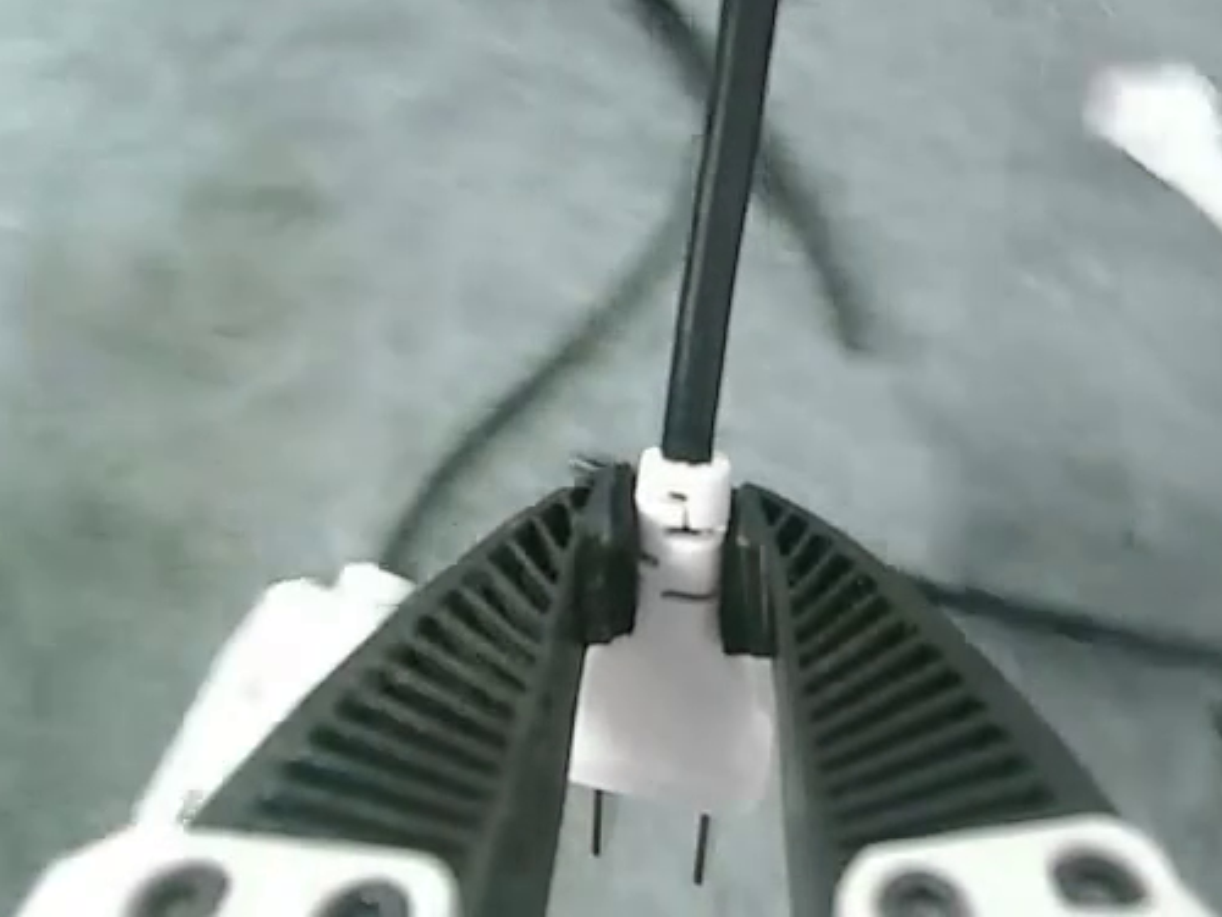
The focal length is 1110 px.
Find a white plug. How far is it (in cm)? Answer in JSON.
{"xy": [1157, 111], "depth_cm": 23.7}
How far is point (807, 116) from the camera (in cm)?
24.8
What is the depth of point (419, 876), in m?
0.08
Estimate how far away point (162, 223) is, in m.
0.25
